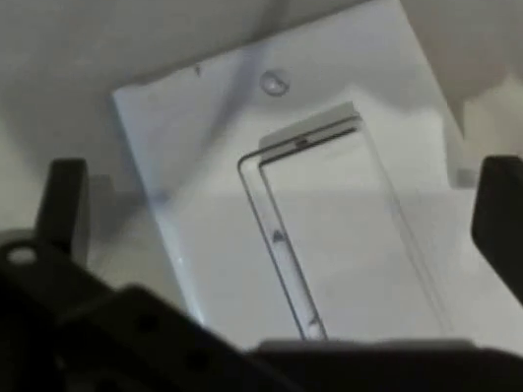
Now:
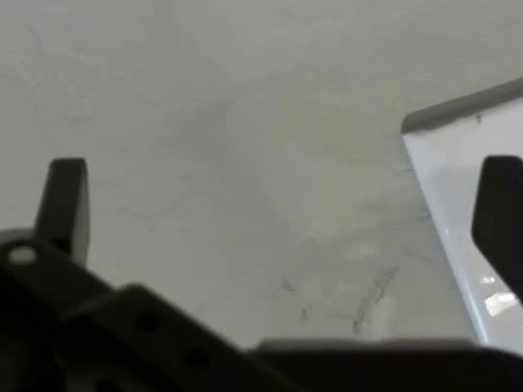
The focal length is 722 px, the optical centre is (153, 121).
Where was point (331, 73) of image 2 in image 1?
[29, 19]
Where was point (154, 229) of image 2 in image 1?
out of view
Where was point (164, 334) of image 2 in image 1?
on the gripper
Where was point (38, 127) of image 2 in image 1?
out of view
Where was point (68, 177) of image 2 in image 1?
on the gripper
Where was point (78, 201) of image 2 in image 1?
on the gripper
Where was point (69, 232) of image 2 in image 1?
on the gripper
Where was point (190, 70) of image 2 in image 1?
out of view
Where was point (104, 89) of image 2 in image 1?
out of view
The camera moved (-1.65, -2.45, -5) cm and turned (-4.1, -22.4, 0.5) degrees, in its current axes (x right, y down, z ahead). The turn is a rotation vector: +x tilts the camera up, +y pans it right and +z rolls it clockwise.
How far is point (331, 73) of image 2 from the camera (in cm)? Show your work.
Same point in image 1: (29, 19)
Lens distortion: small
Corrected for the turn = (29, 19) rotated by (4.1, 22.4, -0.5) degrees = (314, -36)
Shift in y = -36 - 73 = -109 px
Pixels from centre = -36 - 121 = -157 px
Depth = (focal length × move down - pixels from centre × move ahead) / shift = (722 × (-2.45) - (-157) × (-5)) / (-109) = (-1768.9 - 785) / (-109) = -2553.9 / (-109) = 23.4 cm
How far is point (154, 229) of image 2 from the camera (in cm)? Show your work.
Same point in image 1: out of view, so can't triangulate
Depth by eye ≈ 25.1 cm
